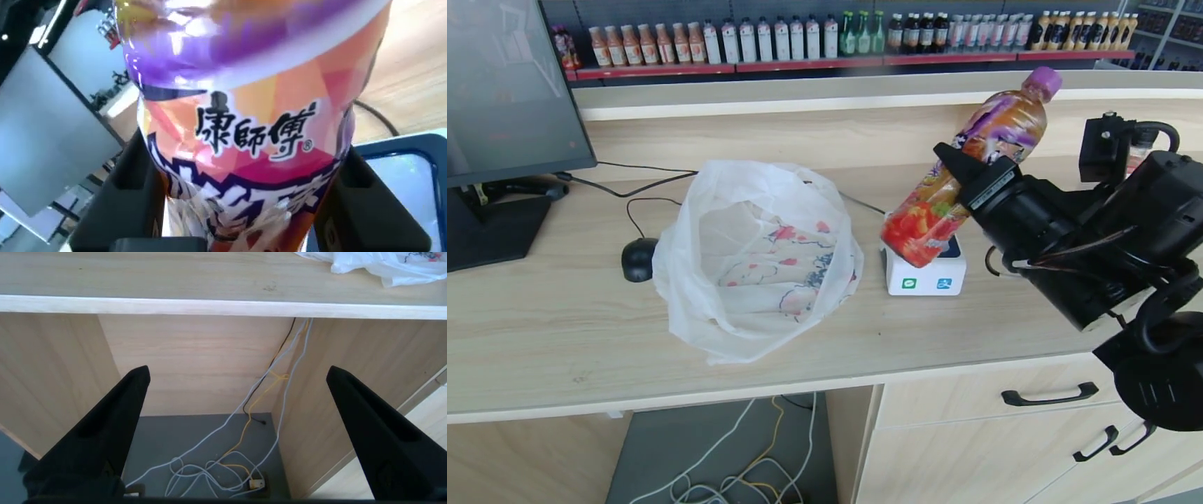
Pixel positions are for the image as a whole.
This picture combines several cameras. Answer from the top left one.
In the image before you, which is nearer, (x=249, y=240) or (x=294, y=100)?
(x=294, y=100)

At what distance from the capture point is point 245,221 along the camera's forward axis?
8.0 cm

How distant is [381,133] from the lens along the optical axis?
31.2 cm

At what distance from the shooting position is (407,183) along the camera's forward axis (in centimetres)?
18.6

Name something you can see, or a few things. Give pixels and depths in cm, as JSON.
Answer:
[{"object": "bottle", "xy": [257, 96], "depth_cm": 6.0}, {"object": "scanner", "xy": [422, 174], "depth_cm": 18.2}]

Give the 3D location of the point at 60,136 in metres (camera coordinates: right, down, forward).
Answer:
(-0.392, 0.025, 0.678)

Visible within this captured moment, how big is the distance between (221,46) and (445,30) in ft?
1.31

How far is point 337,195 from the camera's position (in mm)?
83

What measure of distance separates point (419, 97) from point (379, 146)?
13.7cm

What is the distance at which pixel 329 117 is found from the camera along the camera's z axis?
0.219ft

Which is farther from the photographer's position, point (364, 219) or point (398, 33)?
point (398, 33)

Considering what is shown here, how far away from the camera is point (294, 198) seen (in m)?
0.08

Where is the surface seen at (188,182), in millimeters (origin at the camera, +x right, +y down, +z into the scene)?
(-9, 14, 74)

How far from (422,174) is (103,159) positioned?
628 millimetres

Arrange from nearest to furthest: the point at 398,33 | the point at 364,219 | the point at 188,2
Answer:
the point at 188,2, the point at 364,219, the point at 398,33

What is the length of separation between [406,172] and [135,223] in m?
0.18

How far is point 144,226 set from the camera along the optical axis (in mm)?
72

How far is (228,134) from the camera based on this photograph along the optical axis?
0.06 m
